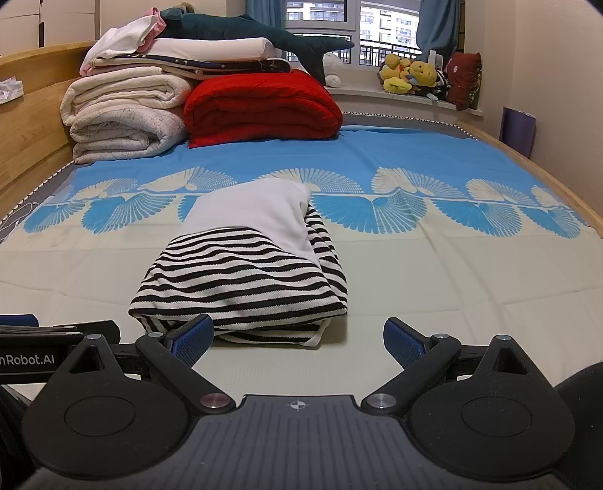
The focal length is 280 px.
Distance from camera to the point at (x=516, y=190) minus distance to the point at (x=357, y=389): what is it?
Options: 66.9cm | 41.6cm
41.6cm
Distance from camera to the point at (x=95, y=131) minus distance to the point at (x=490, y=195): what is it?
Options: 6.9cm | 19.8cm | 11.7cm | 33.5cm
19.8cm
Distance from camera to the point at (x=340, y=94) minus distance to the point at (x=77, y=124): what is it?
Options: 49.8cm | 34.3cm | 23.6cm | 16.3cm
49.8cm
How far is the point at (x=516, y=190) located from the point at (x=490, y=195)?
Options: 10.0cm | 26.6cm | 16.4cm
16.4cm
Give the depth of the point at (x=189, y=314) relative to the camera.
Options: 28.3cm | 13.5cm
28.3cm
